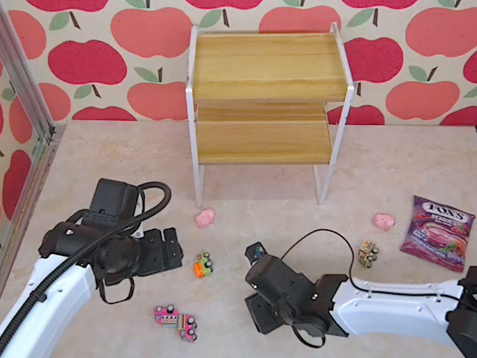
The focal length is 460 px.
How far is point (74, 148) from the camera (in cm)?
119.5
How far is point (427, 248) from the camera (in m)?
0.974
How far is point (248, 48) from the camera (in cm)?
91.2
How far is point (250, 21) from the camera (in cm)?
104.3
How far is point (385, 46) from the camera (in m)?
1.094
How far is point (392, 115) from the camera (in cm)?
125.1
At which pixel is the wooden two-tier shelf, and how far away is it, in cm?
(256, 99), 81.9 cm
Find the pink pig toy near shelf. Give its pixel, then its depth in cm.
(205, 219), 102.9 cm
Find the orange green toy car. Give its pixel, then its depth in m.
(203, 266), 0.952 m
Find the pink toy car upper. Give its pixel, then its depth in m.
(167, 316), 0.883 m
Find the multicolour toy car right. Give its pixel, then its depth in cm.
(367, 252), 97.0 cm
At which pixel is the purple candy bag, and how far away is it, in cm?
(436, 232), 99.8 cm
